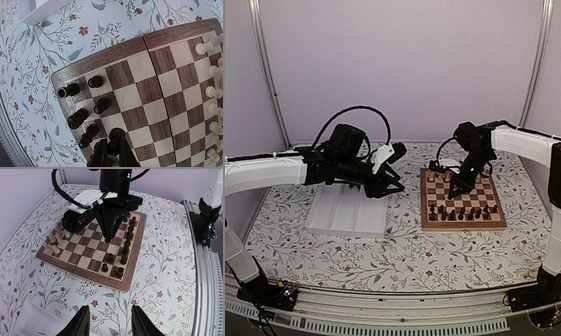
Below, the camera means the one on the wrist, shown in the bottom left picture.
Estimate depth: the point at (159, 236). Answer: 38.3 cm
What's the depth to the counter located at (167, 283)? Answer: 29.4 cm
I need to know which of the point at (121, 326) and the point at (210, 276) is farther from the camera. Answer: The point at (210, 276)
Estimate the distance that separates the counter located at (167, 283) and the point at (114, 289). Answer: 14.8 cm
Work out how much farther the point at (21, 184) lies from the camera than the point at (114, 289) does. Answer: 8.9 cm
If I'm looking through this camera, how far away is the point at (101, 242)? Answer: 33.7 cm
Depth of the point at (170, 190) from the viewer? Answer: 52.9 cm
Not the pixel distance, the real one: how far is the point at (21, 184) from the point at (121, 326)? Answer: 64.7 cm
